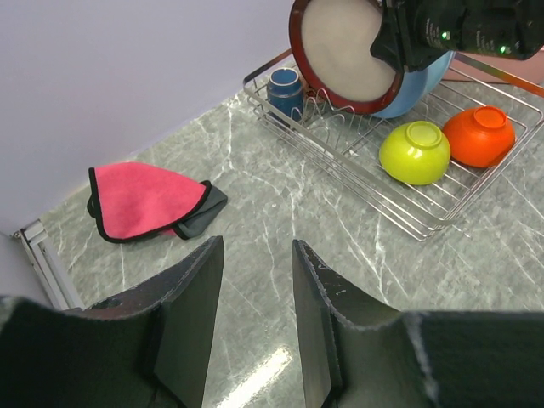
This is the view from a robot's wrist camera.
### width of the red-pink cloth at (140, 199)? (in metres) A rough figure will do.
0.18 m.

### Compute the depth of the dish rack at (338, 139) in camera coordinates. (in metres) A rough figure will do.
0.63 m.

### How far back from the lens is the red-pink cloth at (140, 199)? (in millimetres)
546 mm.

